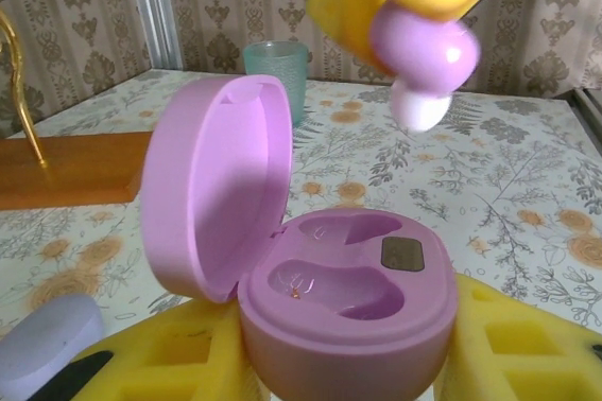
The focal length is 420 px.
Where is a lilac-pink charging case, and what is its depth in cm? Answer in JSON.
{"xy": [345, 291], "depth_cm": 7.7}
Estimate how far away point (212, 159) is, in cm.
8.2
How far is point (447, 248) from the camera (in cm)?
33.2
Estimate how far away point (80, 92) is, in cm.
63.1
